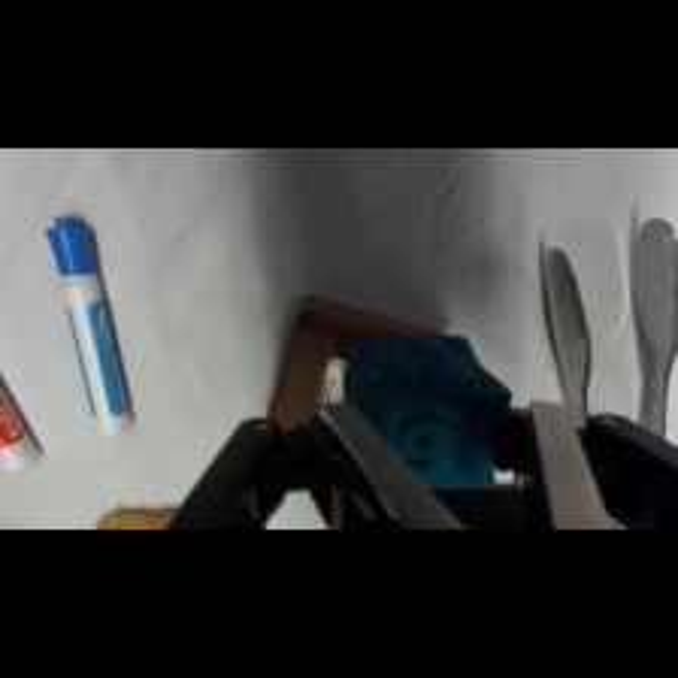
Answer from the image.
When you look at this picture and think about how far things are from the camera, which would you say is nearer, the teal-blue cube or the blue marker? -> the teal-blue cube
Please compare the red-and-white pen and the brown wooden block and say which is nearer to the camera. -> the brown wooden block
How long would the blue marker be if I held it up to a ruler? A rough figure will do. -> 12 cm
